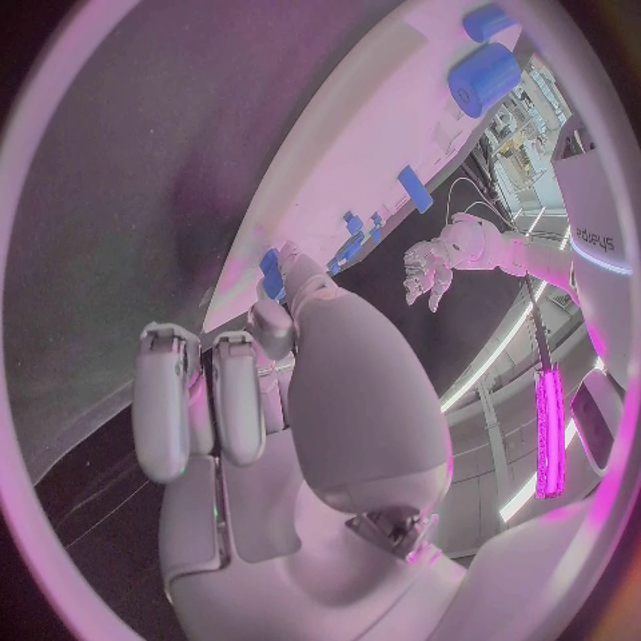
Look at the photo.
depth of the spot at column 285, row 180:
75 millimeters
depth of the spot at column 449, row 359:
1080 millimeters
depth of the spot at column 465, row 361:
1068 millimeters
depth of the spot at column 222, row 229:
86 millimeters
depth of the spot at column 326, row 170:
75 millimeters
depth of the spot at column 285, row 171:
73 millimeters
